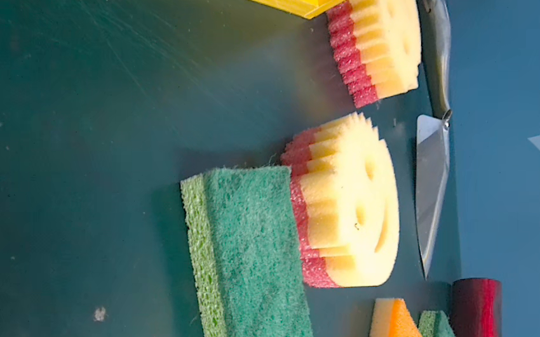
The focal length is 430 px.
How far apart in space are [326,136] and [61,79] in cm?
16.7

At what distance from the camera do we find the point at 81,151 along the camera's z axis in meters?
0.161

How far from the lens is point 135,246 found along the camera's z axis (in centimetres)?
17.3

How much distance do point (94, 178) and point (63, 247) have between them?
3.1 cm

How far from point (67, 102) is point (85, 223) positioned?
0.143 ft

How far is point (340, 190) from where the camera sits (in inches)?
10.40

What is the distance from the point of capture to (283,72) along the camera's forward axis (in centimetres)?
31.5

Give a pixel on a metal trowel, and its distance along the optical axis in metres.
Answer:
(431, 183), 0.537 metres

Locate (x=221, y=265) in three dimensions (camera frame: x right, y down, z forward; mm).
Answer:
(-21, 41, 194)

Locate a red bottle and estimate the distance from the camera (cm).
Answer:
(478, 329), 55.7 cm

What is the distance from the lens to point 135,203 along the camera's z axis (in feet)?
0.588

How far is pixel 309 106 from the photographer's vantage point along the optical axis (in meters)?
0.339

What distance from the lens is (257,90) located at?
283 millimetres

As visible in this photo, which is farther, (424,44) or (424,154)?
(424,44)

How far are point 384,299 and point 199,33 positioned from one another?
0.259 metres

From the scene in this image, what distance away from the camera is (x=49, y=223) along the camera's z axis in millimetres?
140

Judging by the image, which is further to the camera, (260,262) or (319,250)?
(319,250)

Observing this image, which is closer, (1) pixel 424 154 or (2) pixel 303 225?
(2) pixel 303 225

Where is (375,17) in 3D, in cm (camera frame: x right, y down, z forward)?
(6.6, -9.3, 37.4)
